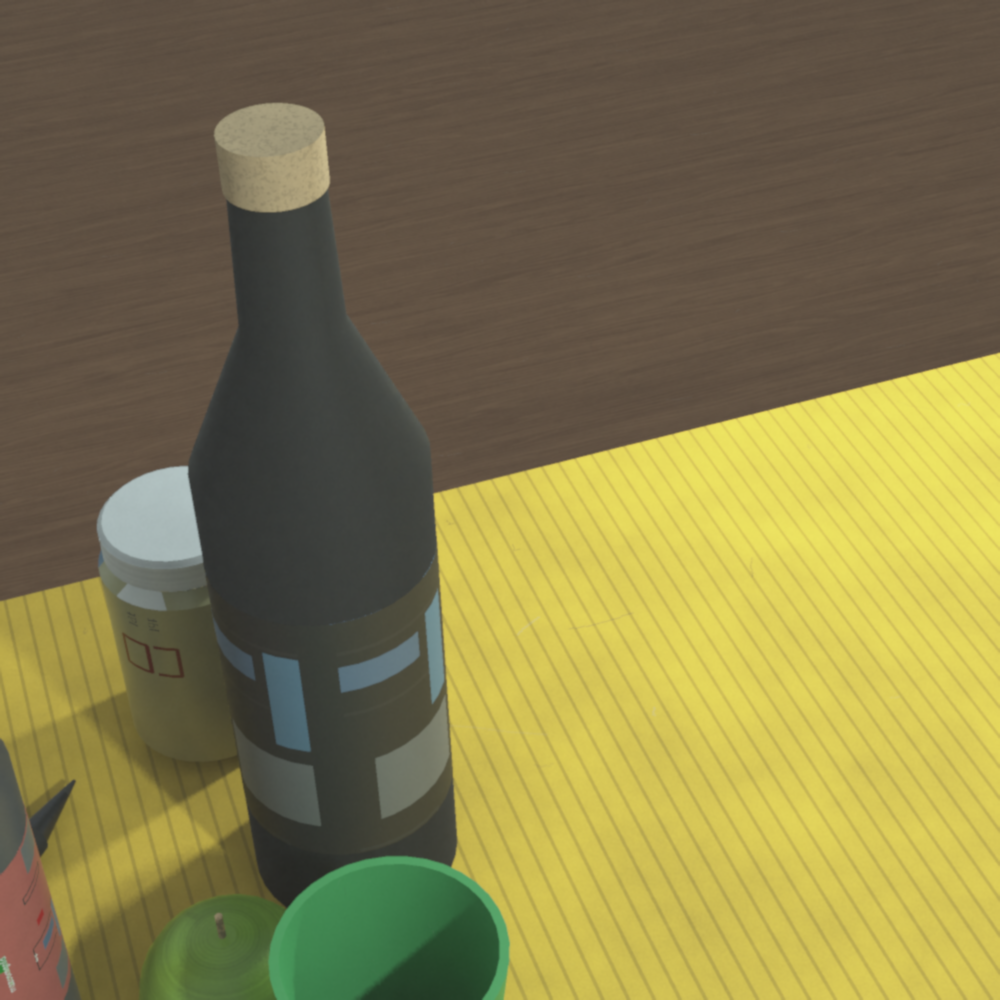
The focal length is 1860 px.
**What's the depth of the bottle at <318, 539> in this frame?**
553 mm.

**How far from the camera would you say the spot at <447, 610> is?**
797 mm.

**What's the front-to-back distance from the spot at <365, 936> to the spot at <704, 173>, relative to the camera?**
1748 mm.

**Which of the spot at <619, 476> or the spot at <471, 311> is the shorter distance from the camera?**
The spot at <619, 476>.

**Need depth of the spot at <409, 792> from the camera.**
639 mm.

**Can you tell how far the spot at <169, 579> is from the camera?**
668 mm.

